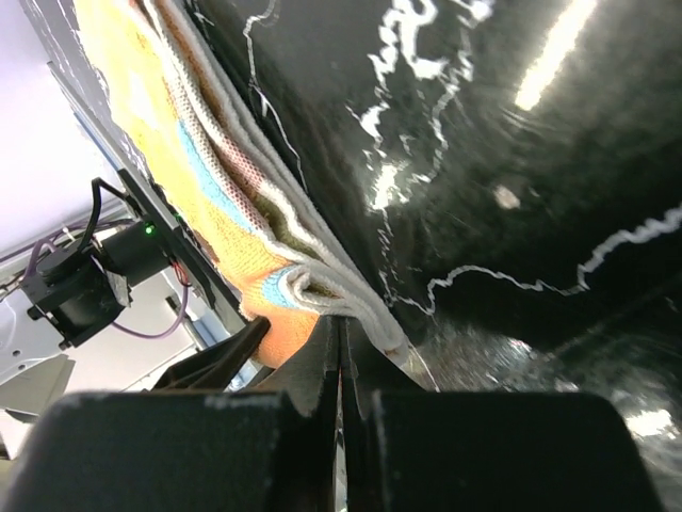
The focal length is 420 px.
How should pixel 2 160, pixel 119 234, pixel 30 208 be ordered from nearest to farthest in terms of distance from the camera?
pixel 119 234 → pixel 2 160 → pixel 30 208

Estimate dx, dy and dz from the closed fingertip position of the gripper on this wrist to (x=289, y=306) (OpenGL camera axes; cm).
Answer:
(-2.0, 0.2, -1.1)

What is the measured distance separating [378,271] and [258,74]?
0.07 meters

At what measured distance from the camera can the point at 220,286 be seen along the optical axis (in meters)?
0.42

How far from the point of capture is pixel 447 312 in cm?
11.6

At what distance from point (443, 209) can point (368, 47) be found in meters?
0.04

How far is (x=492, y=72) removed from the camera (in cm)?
6.7

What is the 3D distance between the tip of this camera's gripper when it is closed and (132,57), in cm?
13.5

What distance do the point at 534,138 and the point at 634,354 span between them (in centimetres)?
4.3

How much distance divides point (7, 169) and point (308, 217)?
27.68 inches

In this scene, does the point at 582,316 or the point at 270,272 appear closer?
the point at 582,316

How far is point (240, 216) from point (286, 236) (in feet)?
0.08

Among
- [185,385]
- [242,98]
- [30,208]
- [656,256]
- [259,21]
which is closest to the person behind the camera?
[656,256]

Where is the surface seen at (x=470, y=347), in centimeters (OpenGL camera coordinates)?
(3.5, -2.4, -11.6)

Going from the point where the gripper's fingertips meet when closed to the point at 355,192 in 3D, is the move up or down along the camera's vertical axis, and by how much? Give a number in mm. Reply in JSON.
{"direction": "up", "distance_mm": 39}

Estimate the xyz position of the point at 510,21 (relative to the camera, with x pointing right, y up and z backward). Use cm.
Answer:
(2.4, 3.5, -6.0)

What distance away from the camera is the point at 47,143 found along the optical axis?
2.086 feet

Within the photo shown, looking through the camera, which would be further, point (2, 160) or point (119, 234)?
point (2, 160)

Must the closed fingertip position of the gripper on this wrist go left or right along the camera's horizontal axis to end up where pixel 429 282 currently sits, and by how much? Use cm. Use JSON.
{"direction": "right", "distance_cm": 2.5}

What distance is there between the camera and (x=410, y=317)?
0.440 ft

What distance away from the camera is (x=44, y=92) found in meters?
0.58

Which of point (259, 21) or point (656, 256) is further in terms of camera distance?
point (259, 21)

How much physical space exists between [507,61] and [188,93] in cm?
11.5

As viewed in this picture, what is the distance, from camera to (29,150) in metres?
0.62

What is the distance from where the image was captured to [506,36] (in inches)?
2.44

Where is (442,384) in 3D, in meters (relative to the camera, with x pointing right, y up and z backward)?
(0.019, -0.024, -0.079)

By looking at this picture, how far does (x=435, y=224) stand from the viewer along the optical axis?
99 millimetres
